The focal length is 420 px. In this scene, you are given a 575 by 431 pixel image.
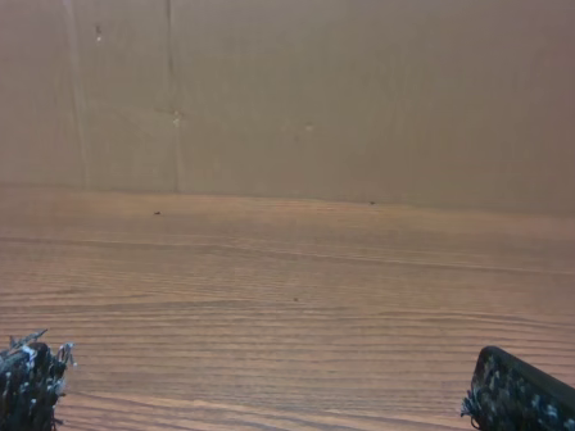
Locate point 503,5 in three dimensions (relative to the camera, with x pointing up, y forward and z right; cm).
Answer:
(26.2, 52.4, 27.0)

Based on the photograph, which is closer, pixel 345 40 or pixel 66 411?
pixel 66 411

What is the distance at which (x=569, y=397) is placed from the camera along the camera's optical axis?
0.232 ft

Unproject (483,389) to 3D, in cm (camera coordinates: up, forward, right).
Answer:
(-3.8, 9.3, 4.3)

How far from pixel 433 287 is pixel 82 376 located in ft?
1.119

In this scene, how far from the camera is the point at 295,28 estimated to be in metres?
0.541

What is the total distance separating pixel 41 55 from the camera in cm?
56.2

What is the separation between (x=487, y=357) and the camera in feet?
0.302

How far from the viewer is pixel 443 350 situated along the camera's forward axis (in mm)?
363

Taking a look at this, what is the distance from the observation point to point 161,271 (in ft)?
1.464

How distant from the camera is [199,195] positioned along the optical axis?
0.629m

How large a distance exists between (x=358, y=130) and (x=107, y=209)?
0.372 metres

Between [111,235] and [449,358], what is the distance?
1.318ft

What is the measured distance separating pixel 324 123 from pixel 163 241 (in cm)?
27.4

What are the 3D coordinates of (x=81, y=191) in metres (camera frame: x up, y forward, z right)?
(0.036, 0.625, -0.315)

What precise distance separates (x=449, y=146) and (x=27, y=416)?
1.997 feet

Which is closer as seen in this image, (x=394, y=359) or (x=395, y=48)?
(x=394, y=359)

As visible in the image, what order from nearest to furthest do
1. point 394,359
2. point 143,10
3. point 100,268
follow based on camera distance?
point 394,359 → point 100,268 → point 143,10

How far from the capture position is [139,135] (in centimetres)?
60.4

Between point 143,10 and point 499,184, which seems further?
point 499,184

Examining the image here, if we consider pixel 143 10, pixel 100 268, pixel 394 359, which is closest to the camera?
pixel 394 359

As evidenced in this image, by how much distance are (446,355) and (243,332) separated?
0.175 m

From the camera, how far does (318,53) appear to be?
553 mm
